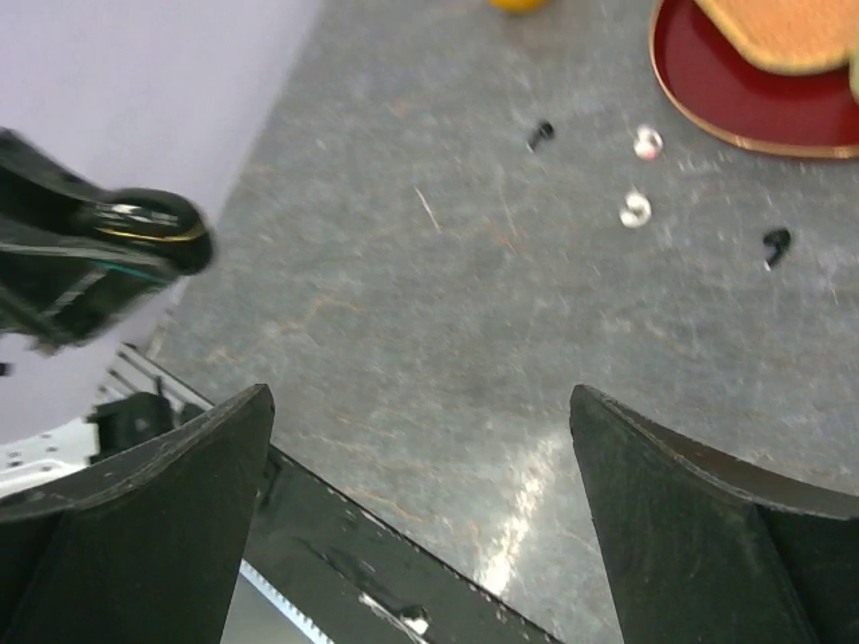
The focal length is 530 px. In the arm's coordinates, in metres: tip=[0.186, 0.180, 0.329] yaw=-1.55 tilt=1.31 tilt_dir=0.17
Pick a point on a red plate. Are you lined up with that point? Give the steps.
Red plate: at (759, 110)
Where the gripper would land, going straight down: (630, 487)
Error right in the image: about 0.152 m
Error up in the image: about 0.290 m
Image right, in the arm's axes = (cos(yaw), sin(yaw)) = (cos(-1.55), sin(-1.55)) = (0.021, -1.000)
Image up, in the arm's axes = (-sin(yaw), cos(yaw)) = (1.000, 0.021)
Move = error right * image right + error up * image up = 0.152 * (0.021, -1.000) + 0.290 * (1.000, 0.021) = (0.293, -0.146) m
Goal = tip + move = (0.186, 0.180) + (0.293, -0.146) = (0.479, 0.034) m
Length of the move = sqrt(0.293^2 + (-0.146)^2) = 0.327 m
Lined up (within 0.02 m)? 0.327 >= 0.02, so no
